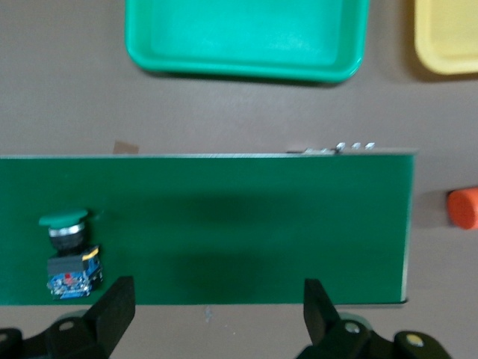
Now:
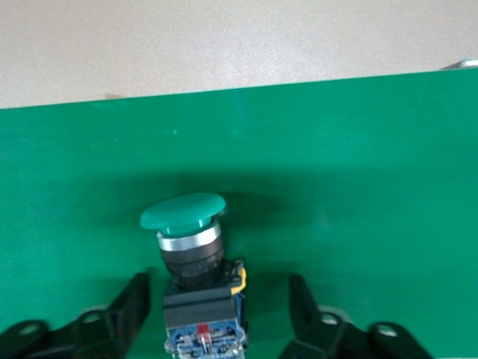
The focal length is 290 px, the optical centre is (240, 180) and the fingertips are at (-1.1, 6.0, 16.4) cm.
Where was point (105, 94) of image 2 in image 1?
[115, 141]
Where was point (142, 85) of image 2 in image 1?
[142, 138]
